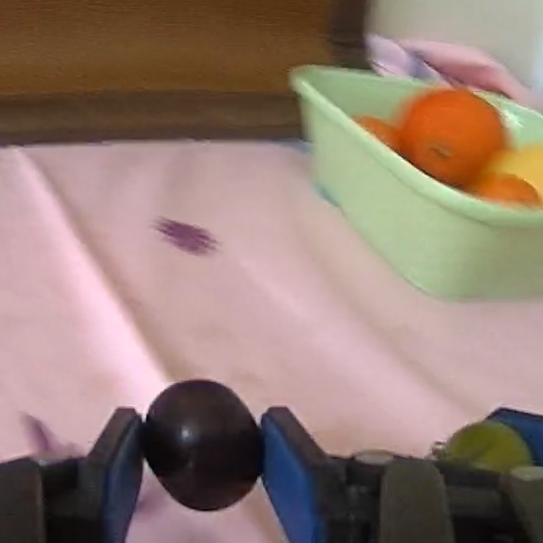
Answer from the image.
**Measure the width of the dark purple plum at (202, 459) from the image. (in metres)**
0.023 m

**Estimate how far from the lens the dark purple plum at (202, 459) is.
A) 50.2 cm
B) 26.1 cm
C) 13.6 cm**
C

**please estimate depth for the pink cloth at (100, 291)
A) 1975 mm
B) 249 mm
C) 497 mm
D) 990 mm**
B

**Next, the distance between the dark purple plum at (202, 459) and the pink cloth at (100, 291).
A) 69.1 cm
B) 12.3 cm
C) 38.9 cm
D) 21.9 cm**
B

